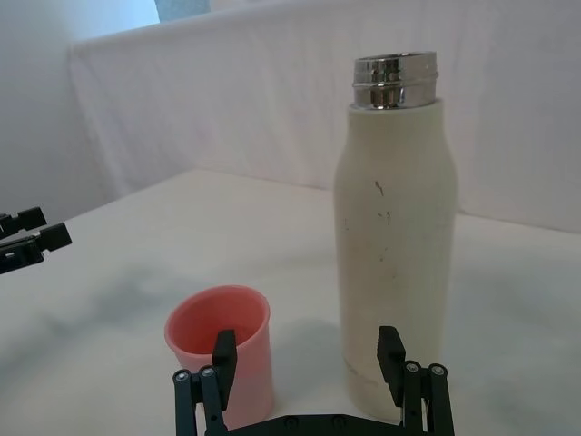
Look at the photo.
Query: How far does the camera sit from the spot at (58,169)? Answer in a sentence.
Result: It's 0.920 m away.
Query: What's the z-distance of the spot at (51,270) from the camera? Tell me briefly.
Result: 0.509 m.
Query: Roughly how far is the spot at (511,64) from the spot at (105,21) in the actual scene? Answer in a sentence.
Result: It comes to 0.965 m.
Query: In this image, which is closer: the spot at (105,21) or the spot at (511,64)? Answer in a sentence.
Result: That's the spot at (511,64).
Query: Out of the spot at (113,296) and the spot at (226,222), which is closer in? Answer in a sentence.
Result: The spot at (113,296) is closer to the camera.
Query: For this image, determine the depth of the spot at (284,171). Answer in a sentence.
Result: It's 0.665 m away.
